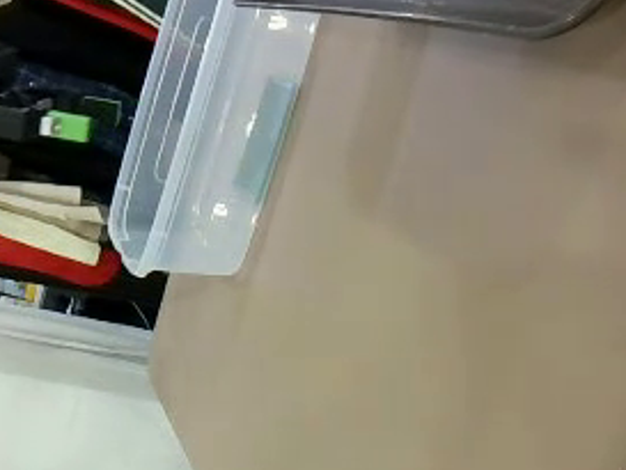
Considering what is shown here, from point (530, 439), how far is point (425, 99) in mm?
259

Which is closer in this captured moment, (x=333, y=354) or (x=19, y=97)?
(x=333, y=354)

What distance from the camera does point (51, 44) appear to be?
1.770 meters

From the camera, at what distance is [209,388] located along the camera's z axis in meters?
0.800

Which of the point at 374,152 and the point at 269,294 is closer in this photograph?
the point at 374,152

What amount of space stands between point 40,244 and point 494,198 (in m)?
1.700

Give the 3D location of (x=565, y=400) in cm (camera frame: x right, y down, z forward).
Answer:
(12.0, 7.5, 37.5)

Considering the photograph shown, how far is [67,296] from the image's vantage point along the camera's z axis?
100.26 inches

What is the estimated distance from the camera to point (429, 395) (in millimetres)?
474

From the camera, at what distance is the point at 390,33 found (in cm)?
62.8

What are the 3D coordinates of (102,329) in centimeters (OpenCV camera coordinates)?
(-60.5, 26.9, 232.4)

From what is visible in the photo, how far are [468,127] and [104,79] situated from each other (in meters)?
1.476

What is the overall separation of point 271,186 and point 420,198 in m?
0.260

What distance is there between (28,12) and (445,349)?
1550 mm

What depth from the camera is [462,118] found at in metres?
0.514

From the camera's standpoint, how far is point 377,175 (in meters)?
0.598

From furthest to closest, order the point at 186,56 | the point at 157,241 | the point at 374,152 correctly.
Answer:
the point at 186,56, the point at 157,241, the point at 374,152

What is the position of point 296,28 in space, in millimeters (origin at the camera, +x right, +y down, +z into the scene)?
(-12, -188, 741)

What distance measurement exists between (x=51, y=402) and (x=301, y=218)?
143.4 centimetres

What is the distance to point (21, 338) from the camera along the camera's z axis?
202.9 cm

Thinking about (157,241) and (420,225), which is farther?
(157,241)

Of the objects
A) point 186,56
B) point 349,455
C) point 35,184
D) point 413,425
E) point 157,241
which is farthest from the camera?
point 35,184

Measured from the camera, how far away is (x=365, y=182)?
2.015ft
